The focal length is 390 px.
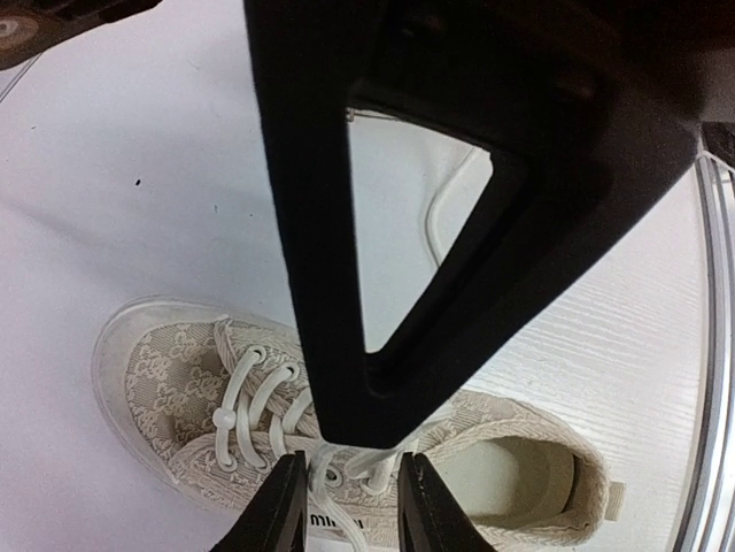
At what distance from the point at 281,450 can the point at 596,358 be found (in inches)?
7.68

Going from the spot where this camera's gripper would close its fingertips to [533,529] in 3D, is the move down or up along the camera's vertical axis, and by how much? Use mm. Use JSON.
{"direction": "down", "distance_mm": 43}

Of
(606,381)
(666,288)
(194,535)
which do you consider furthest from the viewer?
(666,288)

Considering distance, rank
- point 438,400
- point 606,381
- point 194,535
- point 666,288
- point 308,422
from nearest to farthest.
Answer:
point 438,400, point 308,422, point 194,535, point 606,381, point 666,288

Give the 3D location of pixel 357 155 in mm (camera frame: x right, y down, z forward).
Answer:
(0, -75, 252)

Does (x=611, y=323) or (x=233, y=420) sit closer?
(x=233, y=420)

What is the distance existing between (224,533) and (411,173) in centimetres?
24.3

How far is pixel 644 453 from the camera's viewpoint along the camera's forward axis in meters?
0.188

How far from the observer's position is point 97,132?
0.254 metres

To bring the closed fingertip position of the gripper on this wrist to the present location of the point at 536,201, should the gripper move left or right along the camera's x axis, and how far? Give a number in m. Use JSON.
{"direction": "right", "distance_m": 0.026}

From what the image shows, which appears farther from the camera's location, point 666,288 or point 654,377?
point 666,288

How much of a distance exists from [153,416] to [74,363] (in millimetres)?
100

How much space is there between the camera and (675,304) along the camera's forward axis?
226 millimetres

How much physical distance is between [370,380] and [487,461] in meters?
0.121

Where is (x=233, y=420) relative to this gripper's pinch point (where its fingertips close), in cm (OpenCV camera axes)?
(-4.8, 0.6, 4.4)

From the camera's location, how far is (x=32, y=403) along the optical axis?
18.0 cm

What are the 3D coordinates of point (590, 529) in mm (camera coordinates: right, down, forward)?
(84, 93, 101)

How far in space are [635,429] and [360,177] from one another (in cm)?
24.5

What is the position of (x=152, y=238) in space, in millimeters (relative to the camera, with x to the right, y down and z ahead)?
(-130, -19, 224)

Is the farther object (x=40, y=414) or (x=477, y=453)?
(x=40, y=414)

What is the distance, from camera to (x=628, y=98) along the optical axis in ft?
0.127

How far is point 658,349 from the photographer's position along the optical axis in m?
0.213

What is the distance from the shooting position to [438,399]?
0.216 ft

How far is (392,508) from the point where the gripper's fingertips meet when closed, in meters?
0.036

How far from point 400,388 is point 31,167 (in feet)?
1.144

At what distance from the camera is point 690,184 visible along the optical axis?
27.0cm

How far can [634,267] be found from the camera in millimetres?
235
